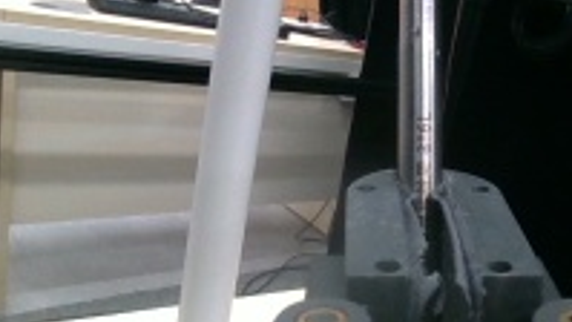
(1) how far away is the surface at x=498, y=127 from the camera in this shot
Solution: Estimated at 1.490 m.
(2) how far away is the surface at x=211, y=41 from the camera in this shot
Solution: Estimated at 1.568 m.
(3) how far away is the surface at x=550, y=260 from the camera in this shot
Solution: Estimated at 1.365 m.
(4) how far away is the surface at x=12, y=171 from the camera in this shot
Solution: Estimated at 1.448 m.
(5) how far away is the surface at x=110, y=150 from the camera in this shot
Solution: Estimated at 1.561 m.
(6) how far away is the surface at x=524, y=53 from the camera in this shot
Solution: Estimated at 1.435 m.
